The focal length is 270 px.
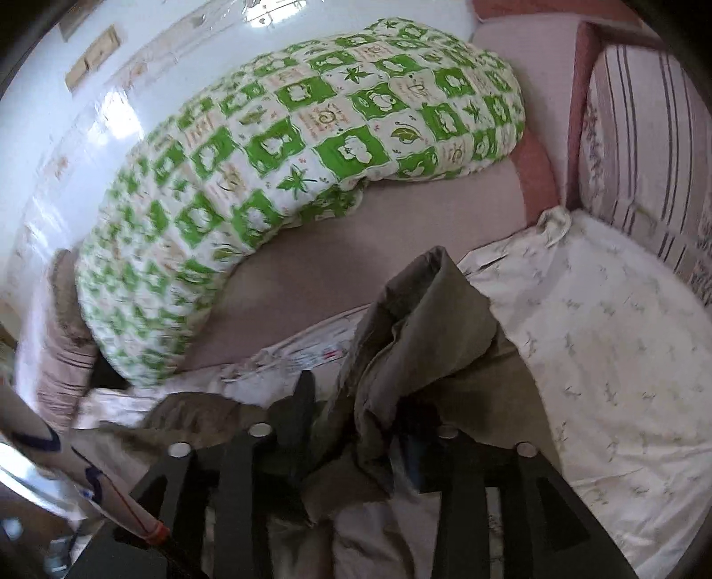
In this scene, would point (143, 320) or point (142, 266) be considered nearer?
point (142, 266)

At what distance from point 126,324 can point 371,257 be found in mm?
348

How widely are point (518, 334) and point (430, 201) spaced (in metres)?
0.179

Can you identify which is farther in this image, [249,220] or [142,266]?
[142,266]

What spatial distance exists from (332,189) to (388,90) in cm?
11.1

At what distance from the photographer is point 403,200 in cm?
29.3

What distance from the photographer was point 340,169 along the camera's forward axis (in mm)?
187

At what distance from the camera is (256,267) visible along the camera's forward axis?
0.308 meters

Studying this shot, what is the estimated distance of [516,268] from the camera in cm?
30.2

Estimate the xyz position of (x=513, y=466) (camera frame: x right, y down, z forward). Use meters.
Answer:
(0.045, 0.045, 0.058)

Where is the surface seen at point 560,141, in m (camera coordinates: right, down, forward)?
(0.319, -0.254, 0.269)

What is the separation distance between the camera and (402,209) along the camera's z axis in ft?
0.977

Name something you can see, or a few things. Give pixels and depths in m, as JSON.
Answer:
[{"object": "jacket", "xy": [427, 321], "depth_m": 0.090}]

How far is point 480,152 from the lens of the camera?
0.228 m

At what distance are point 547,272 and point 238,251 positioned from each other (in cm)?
34.6

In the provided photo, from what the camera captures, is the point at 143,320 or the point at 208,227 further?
the point at 143,320

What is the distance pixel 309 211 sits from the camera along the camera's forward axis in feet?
0.856

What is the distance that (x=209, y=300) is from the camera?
0.294 m
